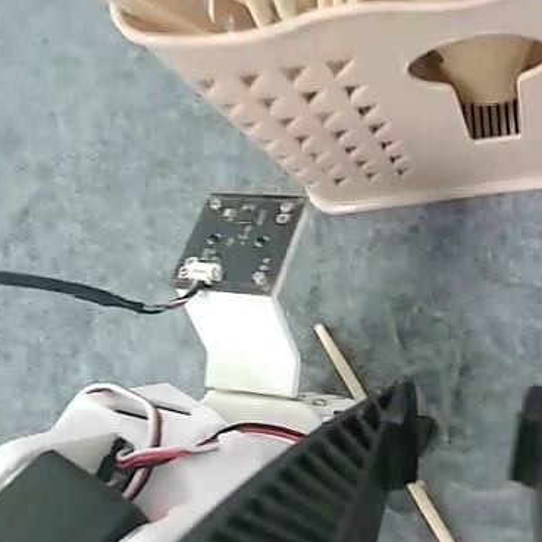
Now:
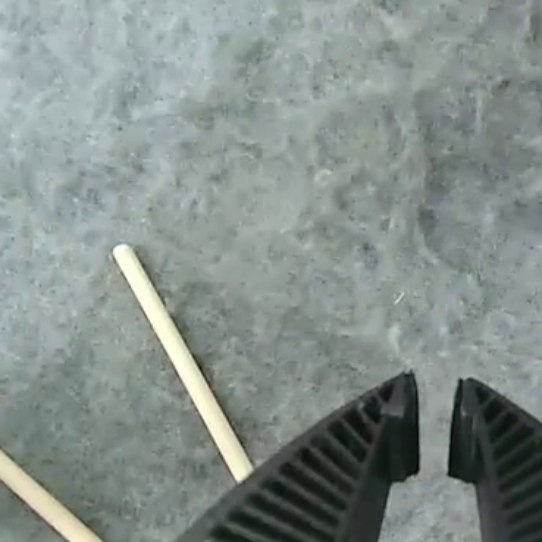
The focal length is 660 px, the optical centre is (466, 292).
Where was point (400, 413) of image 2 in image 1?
on the gripper
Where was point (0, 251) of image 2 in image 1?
out of view
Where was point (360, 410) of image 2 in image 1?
on the gripper
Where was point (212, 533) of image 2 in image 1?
on the gripper
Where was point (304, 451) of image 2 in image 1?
on the gripper
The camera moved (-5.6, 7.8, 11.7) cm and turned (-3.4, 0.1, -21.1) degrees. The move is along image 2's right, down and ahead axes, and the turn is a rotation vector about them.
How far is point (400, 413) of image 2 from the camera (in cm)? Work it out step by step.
Match in image 1: it moves with the camera, so can't triangulate
Depth ≈ 11.8 cm
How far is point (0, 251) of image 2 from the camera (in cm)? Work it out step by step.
Match in image 1: out of view, so can't triangulate
Depth ≈ 20.9 cm
